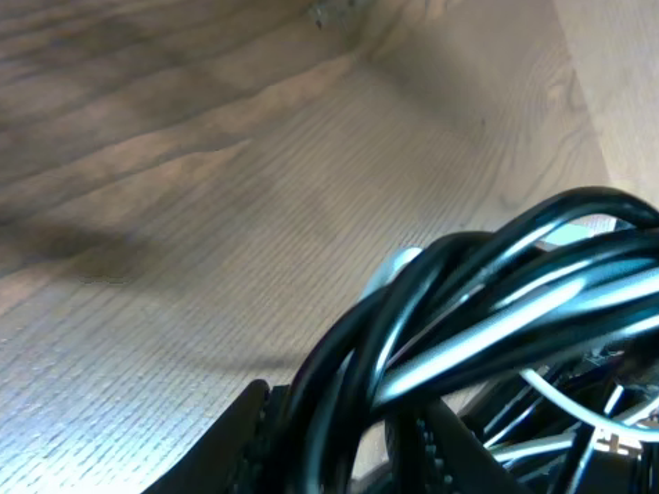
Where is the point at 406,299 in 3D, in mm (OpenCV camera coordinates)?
(14, 10, 82)

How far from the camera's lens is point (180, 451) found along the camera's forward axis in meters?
0.203

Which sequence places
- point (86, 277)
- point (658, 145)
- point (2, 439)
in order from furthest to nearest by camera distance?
1. point (658, 145)
2. point (86, 277)
3. point (2, 439)

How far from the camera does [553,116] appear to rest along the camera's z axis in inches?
23.94

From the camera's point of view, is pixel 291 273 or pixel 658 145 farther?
pixel 658 145

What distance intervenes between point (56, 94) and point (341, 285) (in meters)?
0.178

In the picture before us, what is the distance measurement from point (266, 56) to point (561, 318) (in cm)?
23.6

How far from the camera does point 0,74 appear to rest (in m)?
0.172

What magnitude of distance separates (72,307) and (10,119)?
0.076 m

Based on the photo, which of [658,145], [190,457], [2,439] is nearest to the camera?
[190,457]

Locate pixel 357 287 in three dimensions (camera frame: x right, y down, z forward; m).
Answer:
(0.019, 0.026, 0.296)

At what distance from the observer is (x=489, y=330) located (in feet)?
0.263

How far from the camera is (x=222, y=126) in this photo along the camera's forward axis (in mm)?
238

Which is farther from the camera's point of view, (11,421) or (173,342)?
(173,342)

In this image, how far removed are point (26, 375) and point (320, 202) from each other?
17.4cm

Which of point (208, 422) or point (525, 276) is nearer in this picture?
point (525, 276)

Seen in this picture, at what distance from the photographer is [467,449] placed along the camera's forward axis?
0.065 metres

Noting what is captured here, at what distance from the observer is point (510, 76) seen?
0.518 meters

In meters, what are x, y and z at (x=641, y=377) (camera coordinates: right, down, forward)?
(0.067, 0.028, 0.094)

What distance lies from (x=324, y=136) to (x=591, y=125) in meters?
0.655

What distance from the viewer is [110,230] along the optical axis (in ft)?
0.634

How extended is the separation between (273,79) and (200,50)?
0.047m

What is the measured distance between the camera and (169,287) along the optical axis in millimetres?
208
